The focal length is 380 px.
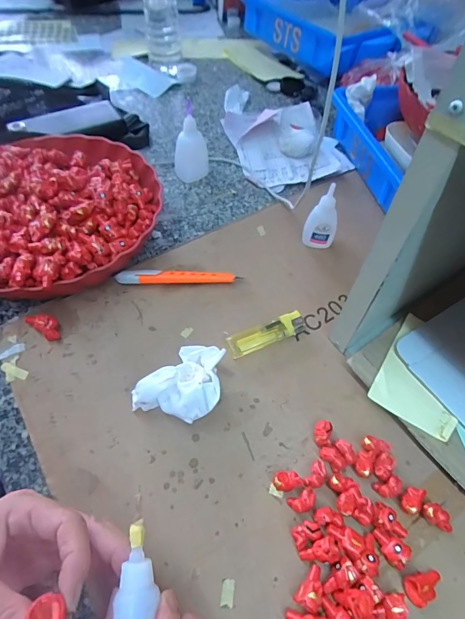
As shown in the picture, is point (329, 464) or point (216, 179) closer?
point (329, 464)

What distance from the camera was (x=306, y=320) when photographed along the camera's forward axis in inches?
15.07

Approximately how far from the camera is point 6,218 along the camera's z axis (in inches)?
14.84

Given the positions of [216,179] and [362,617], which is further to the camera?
[216,179]

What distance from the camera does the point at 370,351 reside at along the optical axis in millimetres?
344

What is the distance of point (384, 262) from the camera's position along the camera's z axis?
10.23 inches

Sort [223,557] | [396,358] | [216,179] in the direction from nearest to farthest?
[223,557], [396,358], [216,179]

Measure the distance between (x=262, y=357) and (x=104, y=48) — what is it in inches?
28.82

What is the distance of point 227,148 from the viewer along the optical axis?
0.56 meters

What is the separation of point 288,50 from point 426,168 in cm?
61.8

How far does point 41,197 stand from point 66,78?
1.316ft

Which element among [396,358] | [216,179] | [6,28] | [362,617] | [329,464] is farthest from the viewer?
[6,28]

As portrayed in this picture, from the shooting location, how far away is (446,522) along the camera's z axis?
0.898 feet

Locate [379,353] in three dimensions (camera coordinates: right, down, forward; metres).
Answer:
(0.132, 0.040, 0.341)

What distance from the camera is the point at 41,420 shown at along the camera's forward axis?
32.0cm

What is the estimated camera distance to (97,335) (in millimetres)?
366

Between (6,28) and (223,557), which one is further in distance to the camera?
(6,28)

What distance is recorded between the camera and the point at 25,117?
0.55m

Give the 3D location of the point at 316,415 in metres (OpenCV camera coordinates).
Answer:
(0.072, 0.091, 0.327)

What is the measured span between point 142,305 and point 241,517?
0.699 ft

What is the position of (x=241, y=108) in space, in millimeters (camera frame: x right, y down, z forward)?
(15, -326, 614)

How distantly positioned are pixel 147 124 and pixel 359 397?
0.49 m

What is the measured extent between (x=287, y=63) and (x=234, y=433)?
723 millimetres
